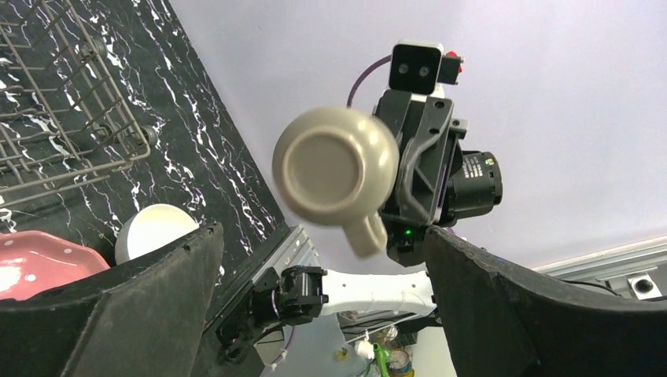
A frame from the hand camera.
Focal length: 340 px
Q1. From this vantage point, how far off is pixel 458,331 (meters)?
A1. 0.111 meters

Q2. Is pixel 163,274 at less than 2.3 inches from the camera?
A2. no

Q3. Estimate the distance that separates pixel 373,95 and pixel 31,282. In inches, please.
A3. 24.3 inches

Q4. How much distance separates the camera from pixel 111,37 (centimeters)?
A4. 55.5 centimeters

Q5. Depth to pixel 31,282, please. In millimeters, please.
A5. 307 millimeters

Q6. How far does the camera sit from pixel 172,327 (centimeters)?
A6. 10.2 centimeters

